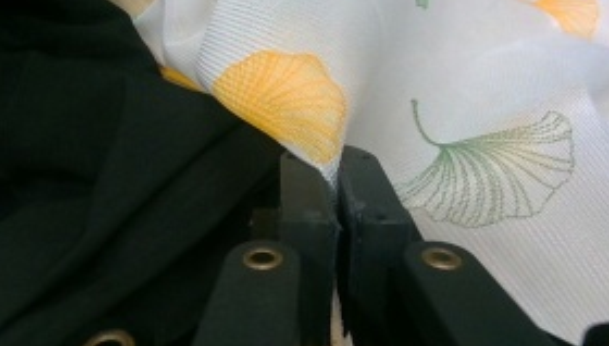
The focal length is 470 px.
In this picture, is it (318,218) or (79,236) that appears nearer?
(318,218)

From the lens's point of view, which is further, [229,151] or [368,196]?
[229,151]

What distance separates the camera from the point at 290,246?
80 mm

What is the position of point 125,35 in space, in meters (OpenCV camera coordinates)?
(-0.088, -0.067, 0.225)

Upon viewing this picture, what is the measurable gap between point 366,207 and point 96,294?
132 mm

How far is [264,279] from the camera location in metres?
0.068

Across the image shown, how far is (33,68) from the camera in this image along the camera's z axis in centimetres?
19.1

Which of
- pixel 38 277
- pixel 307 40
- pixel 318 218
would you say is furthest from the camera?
pixel 38 277

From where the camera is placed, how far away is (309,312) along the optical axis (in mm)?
81

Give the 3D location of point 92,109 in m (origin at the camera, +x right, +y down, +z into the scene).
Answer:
(-0.088, -0.026, 0.191)

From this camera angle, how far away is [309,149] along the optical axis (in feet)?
0.359

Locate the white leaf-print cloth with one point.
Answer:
(494, 57)

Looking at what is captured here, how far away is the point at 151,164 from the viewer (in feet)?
0.600

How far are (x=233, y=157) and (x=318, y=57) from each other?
0.072 m

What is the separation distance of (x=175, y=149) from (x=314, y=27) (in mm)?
79

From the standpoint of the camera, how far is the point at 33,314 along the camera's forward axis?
16.9 centimetres

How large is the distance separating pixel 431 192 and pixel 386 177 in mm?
99

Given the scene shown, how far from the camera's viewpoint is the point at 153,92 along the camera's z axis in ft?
0.638
